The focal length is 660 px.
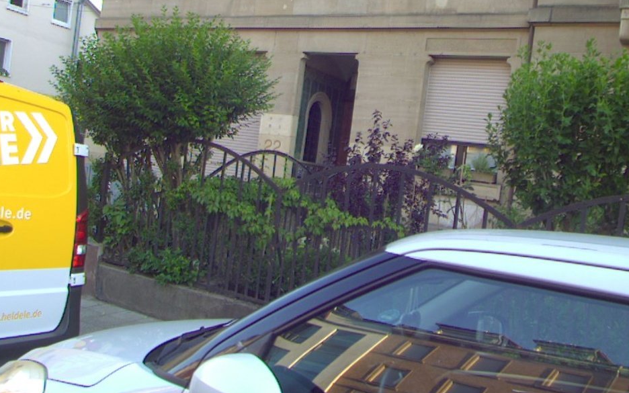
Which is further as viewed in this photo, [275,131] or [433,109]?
[275,131]

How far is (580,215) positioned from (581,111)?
712 mm

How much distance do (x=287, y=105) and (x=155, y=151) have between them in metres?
6.47

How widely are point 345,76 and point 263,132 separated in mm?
2541

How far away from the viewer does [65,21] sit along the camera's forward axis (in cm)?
3638

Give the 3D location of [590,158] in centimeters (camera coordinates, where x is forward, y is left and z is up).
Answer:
(449, -188, 24)

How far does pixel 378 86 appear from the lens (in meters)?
12.0

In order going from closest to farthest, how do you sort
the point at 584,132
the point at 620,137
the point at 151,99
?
the point at 620,137 < the point at 584,132 < the point at 151,99

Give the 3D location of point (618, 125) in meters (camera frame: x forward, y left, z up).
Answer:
(4.38, -2.02, 0.45)

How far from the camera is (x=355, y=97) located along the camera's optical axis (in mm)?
14719

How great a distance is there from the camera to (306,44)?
12.8 meters

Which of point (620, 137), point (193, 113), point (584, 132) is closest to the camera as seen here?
point (620, 137)

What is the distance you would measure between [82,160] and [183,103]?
219 cm

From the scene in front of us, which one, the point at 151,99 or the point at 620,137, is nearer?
the point at 620,137

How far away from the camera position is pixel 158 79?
6.34 m

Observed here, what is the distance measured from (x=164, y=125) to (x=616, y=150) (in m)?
3.89

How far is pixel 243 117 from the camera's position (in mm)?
6782

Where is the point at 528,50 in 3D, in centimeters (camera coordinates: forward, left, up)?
(466, -151, 100)

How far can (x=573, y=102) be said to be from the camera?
178 inches

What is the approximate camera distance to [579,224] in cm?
470

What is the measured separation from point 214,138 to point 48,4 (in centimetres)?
3279

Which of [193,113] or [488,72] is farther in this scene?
[488,72]

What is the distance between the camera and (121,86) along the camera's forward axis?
626cm
